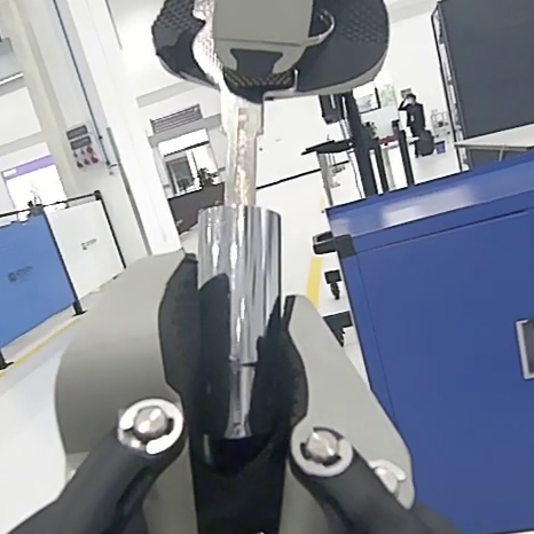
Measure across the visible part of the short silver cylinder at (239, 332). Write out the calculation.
Actual span: about 4.9 cm
Edges: (239, 206), (239, 438)
Span in the image = 438 - 206 = 232 px
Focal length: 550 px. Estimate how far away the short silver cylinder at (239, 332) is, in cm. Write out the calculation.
Distance = focal length * actual span / span in the image = 550 * 4.9 / 232 = 11.6 cm
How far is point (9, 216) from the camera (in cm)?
482.1
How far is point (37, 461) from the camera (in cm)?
240.7
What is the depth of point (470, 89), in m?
3.869
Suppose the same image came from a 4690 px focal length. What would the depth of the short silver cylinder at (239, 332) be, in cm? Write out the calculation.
Distance = focal length * actual span / span in the image = 4690 * 4.9 / 232 = 99.1 cm
